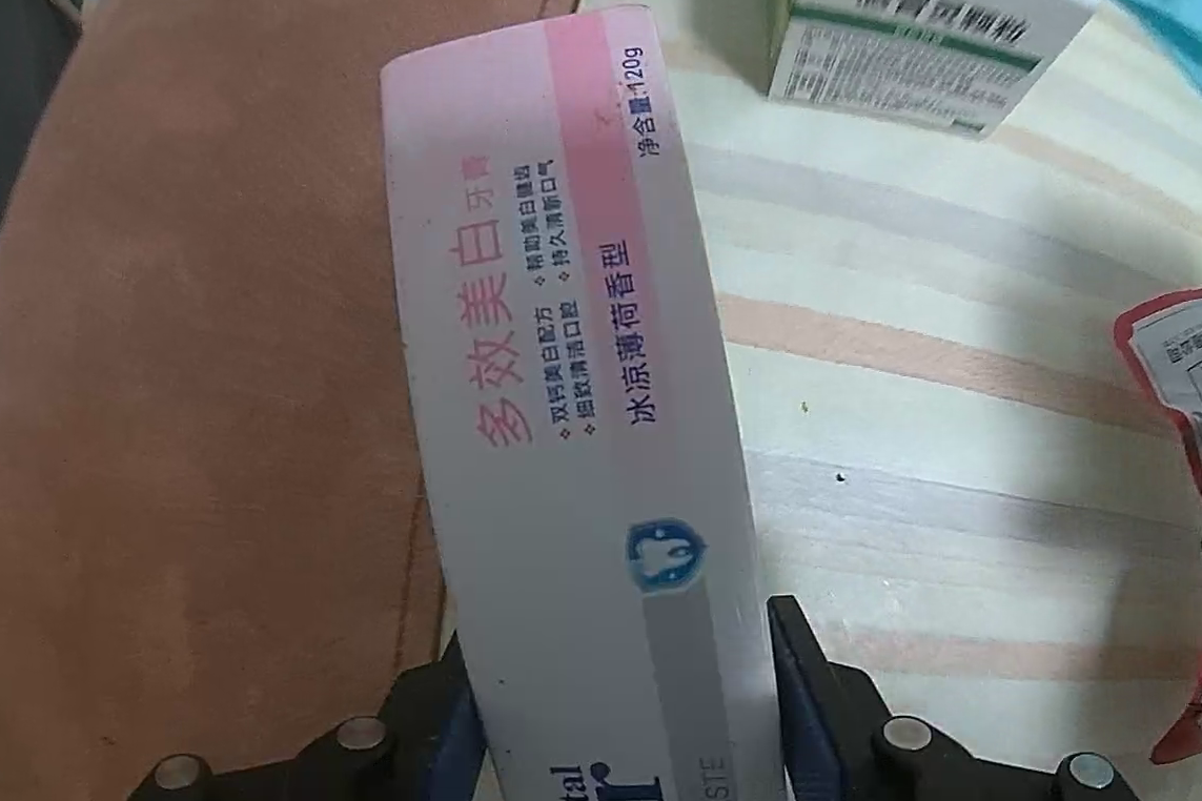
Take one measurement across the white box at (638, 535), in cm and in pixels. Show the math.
Real size: about 4.4 cm
Edge pixels: (444, 567), (751, 517)
Apparent size = sqrt((751 - 444)^2 + (567 - 517)^2) = 311 px
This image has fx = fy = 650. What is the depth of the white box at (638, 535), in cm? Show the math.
Depth = focal length * real size / apparent size = 650 * 4.4 / 311 = 9.2 cm
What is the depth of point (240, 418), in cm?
22.0
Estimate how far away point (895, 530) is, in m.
0.21
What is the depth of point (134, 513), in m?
0.22
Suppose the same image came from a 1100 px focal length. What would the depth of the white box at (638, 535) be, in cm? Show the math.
Depth = focal length * real size / apparent size = 1100 * 4.4 / 311 = 15.6 cm
